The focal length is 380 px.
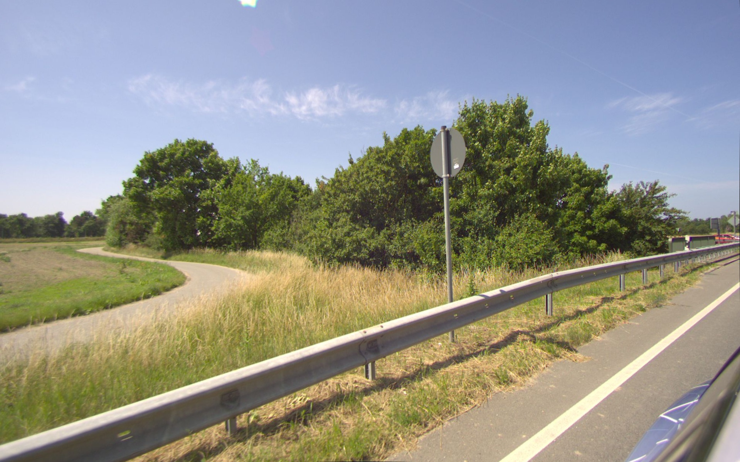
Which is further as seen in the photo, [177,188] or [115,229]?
[115,229]

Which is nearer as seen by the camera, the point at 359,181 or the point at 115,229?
the point at 359,181

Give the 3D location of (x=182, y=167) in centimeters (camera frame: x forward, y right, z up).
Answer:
(3747, -1786, 558)

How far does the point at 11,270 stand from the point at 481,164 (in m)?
30.7

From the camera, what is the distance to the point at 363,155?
2174cm

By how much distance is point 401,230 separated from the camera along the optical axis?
1626cm

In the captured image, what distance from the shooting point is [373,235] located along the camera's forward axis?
56.3 ft

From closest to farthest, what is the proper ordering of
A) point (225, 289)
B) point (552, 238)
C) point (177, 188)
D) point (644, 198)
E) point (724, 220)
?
1. point (225, 289)
2. point (552, 238)
3. point (644, 198)
4. point (177, 188)
5. point (724, 220)

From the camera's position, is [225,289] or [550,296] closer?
[550,296]

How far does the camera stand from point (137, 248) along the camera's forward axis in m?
43.1

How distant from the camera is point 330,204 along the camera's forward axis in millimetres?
24074

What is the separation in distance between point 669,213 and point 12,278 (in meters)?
42.9

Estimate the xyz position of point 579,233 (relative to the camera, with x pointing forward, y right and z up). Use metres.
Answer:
(27.30, 15.27, -0.45)

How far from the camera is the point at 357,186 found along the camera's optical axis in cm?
1828

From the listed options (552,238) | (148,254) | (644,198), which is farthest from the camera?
(148,254)

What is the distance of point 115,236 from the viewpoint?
48.7 m

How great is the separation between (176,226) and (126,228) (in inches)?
626

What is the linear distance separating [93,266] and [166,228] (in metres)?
10.6

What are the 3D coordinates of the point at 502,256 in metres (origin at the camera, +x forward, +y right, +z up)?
(15.17, 5.46, -1.15)

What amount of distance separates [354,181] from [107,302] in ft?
35.9

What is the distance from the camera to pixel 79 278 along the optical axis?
2124 cm

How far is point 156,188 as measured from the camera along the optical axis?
115 ft

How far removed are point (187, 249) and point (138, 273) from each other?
15412mm
